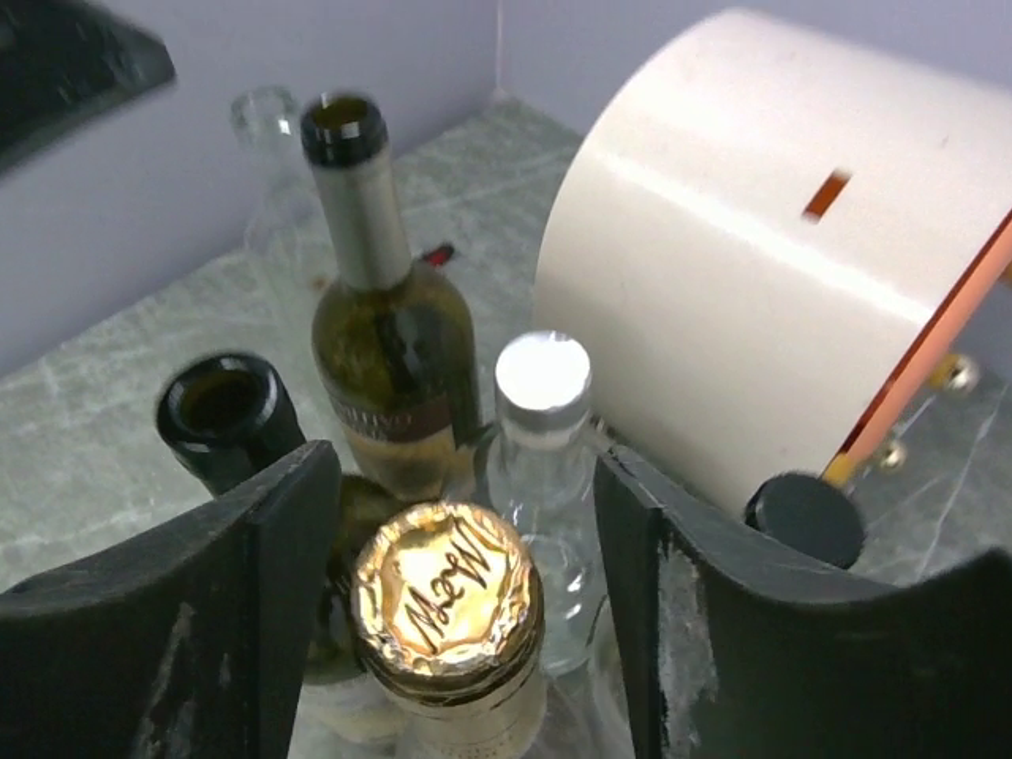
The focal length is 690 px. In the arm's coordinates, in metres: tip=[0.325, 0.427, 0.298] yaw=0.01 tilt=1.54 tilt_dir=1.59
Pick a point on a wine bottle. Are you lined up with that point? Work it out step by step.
Wine bottle: at (394, 339)
Where the gripper would land, going straight down: (504, 736)
Error right in the picture ≈ -0.040 m
Error up in the picture ≈ 0.110 m
Picture right, in the arm's axes = (cos(yaw), sin(yaw)) = (cos(0.01), sin(0.01)) = (1.000, 0.010)
Picture up, in the arm's axes = (-sin(yaw), cos(yaw)) = (-0.010, 1.000)
Move = error right × picture right + error up × picture up = -0.040 × (1.000, 0.010) + 0.110 × (-0.010, 1.000) = (-0.041, 0.110) m
Goal = tip + move = (0.325, 0.427) + (-0.041, 0.110) = (0.284, 0.537) m
Distance to move = √((-0.041)² + 0.110²) = 0.117 m
Lined up (within 0.02 m)? 0.117 ≥ 0.02, so no
